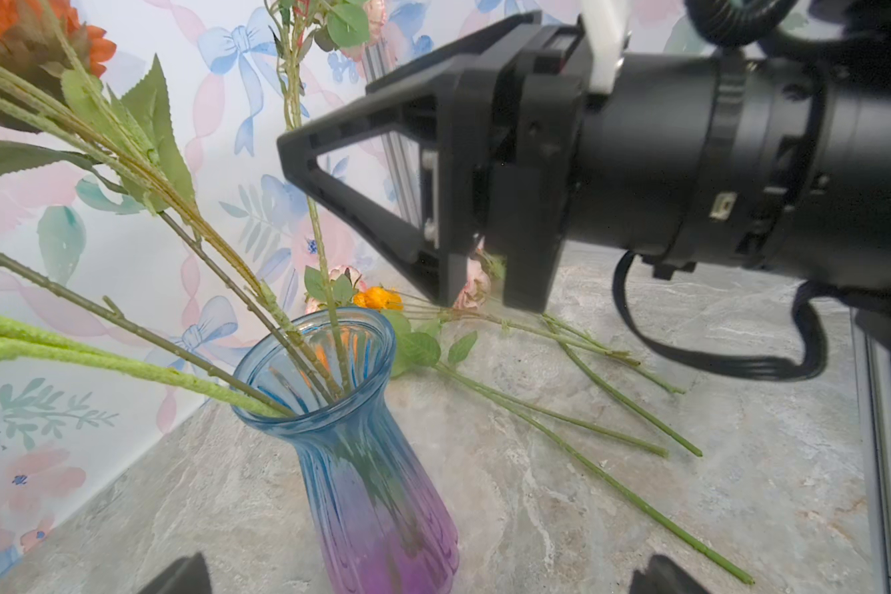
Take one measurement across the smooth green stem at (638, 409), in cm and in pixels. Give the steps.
Physical size: about 17.7 cm
Opposite edges: (564, 351), (697, 455)
Size in the image = sqrt((697 - 564)^2 + (455 - 351)^2) = 169 px
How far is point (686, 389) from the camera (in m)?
0.464
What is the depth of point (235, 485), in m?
0.508
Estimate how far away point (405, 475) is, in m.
0.307
